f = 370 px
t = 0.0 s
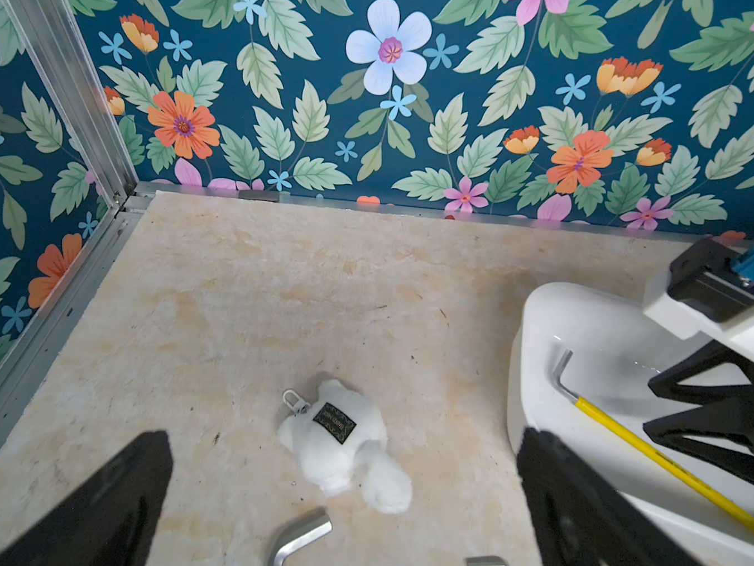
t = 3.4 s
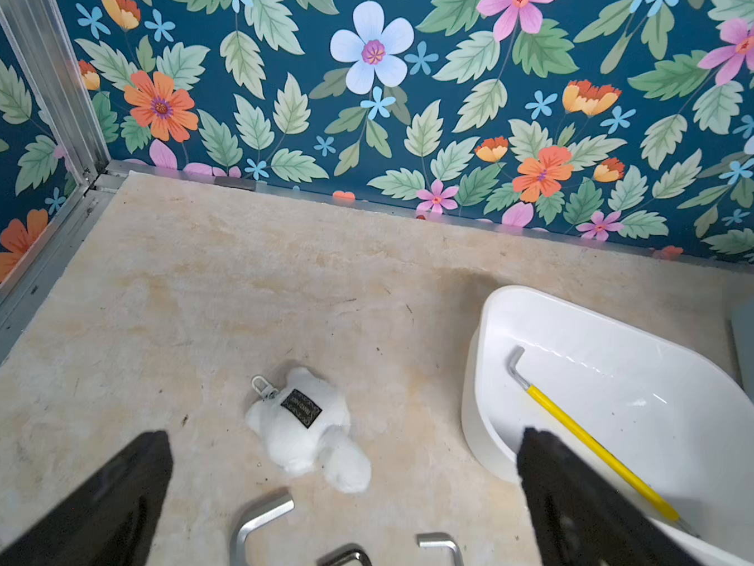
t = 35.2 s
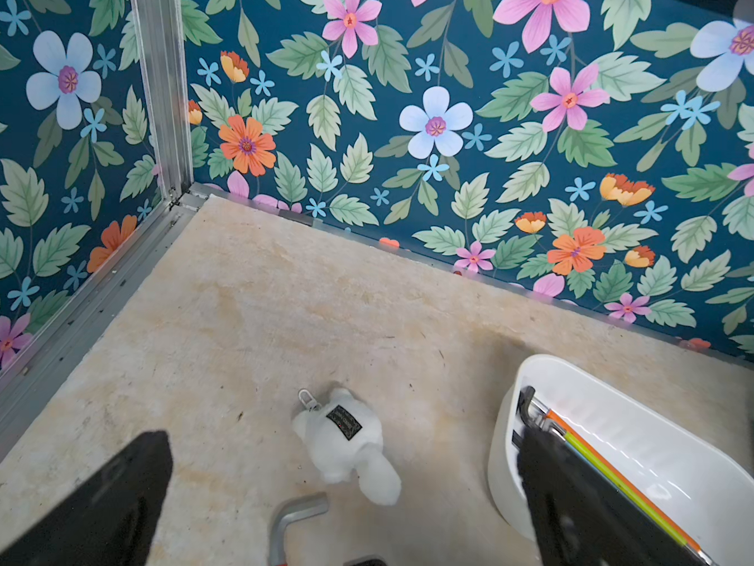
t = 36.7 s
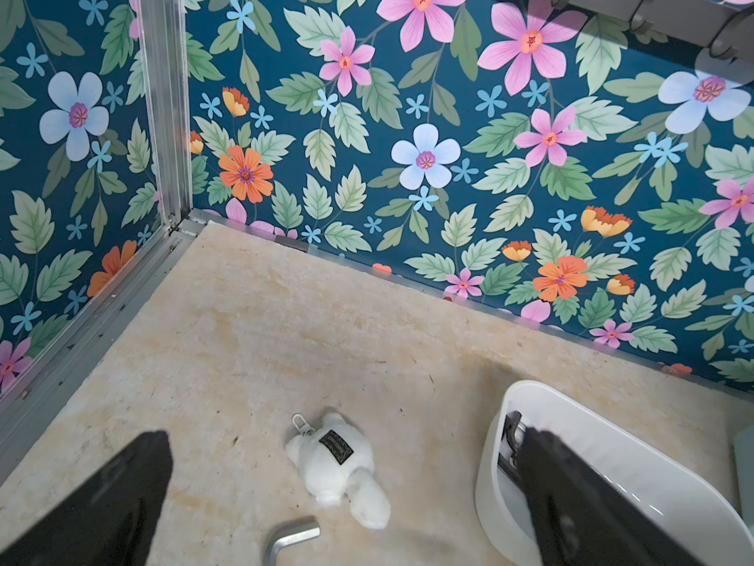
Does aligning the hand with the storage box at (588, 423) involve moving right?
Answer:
yes
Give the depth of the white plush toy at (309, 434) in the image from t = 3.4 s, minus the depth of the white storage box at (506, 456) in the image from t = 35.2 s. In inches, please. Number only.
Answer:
-1.9
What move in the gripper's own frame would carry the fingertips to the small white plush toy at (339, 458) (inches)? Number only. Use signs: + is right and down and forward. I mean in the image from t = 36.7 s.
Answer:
-0.5, +9.1, +6.1
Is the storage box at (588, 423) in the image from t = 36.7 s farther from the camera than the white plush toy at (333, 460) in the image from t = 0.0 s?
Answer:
yes
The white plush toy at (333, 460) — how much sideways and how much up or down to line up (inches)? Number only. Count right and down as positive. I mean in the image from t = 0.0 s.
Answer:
-0.6, +6.5
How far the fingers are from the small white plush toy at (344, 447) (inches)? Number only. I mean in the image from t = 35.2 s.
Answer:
10.0
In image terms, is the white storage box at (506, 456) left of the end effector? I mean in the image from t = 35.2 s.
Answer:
no
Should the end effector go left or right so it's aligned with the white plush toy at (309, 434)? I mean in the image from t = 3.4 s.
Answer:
left
